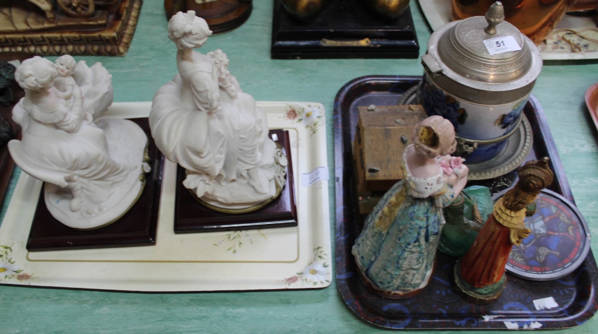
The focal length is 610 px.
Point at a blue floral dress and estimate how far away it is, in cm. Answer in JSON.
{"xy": [403, 233], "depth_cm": 63.6}
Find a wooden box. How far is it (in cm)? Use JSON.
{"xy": [383, 144], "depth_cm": 76.0}
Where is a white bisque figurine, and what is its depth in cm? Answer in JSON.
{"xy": [214, 127], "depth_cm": 69.3}
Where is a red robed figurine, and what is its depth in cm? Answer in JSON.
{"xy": [500, 236], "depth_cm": 64.9}
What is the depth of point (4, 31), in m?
1.008
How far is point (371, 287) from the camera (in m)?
0.745
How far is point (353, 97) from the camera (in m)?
0.958
